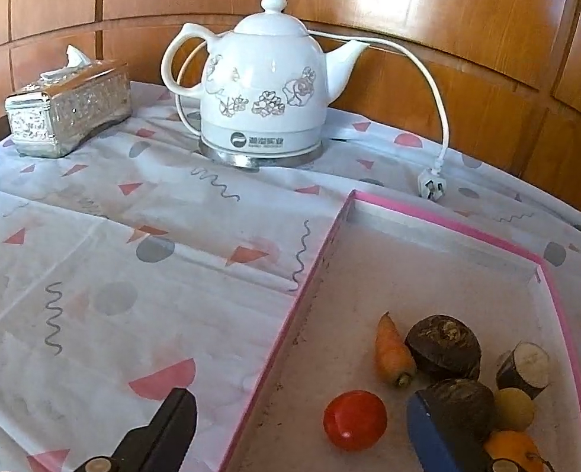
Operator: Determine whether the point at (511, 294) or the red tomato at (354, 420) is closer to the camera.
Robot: the red tomato at (354, 420)
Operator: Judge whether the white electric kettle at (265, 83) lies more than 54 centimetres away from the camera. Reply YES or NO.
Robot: NO
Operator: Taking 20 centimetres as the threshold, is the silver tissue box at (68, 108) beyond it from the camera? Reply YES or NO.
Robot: YES
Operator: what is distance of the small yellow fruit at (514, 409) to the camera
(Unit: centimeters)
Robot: 15.2 centimetres
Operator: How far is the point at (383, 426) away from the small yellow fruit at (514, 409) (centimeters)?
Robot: 8.0 centimetres
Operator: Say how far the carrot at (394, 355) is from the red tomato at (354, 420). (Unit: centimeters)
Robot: 4.9 centimetres
